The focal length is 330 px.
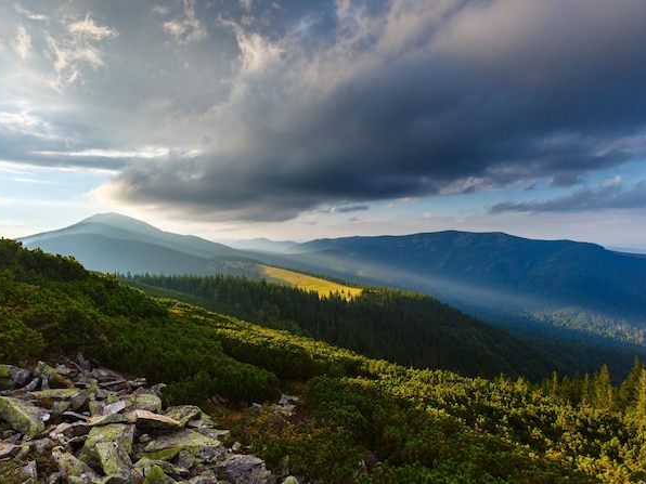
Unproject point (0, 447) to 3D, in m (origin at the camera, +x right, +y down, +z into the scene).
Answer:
(-10.29, 6.60, 10.57)

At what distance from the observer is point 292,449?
14354mm

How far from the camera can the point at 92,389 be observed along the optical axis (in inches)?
623

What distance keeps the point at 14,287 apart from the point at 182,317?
19402 mm

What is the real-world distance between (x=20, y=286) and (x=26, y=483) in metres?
18.2

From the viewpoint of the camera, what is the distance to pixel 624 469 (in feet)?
52.8

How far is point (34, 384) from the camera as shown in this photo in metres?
15.2

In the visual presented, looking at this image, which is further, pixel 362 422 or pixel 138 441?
pixel 362 422

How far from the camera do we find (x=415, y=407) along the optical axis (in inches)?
825

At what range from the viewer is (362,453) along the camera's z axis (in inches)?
614

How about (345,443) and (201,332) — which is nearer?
(345,443)

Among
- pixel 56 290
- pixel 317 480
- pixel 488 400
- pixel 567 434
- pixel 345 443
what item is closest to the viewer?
pixel 317 480

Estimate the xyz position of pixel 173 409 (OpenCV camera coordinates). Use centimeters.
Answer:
(-756, 857, 1667)

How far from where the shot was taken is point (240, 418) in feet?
60.8

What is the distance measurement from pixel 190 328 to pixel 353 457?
23.1 metres

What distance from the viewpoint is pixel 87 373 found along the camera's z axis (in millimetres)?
18933

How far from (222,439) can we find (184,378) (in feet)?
23.4

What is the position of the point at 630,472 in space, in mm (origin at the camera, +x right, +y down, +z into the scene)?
(15667, 11788, 16282)

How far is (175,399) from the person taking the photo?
18.4m

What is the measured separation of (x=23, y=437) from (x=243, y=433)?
825cm

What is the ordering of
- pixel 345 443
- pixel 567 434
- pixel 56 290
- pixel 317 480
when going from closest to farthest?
pixel 317 480, pixel 345 443, pixel 567 434, pixel 56 290

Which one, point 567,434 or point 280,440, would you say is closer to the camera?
point 280,440

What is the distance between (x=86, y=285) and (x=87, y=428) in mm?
21276
